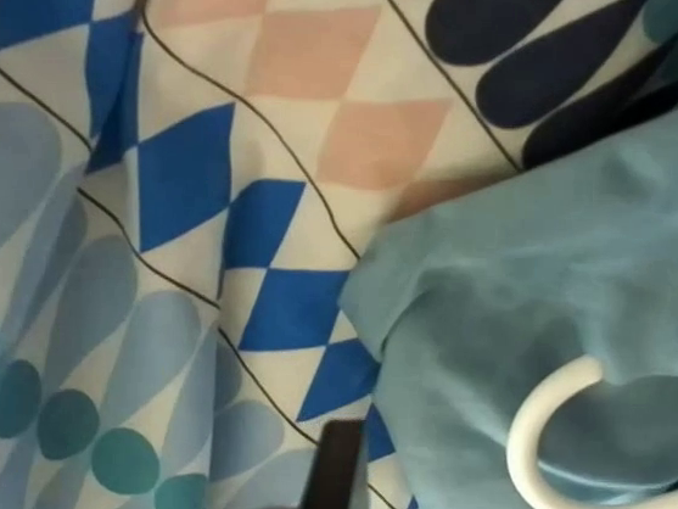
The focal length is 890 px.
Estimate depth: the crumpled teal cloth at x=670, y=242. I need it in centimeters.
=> Around 20 cm.
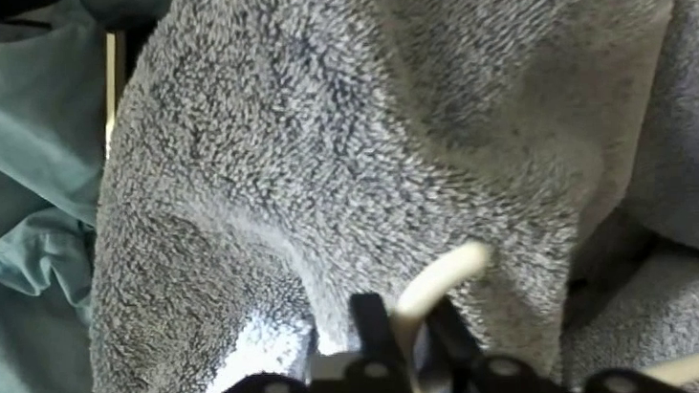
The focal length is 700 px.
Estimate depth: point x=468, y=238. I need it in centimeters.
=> Around 21 cm.
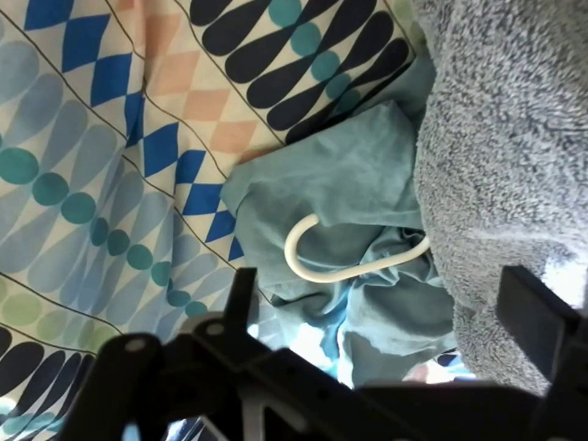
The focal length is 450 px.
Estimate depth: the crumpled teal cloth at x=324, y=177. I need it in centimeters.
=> Around 28 cm.
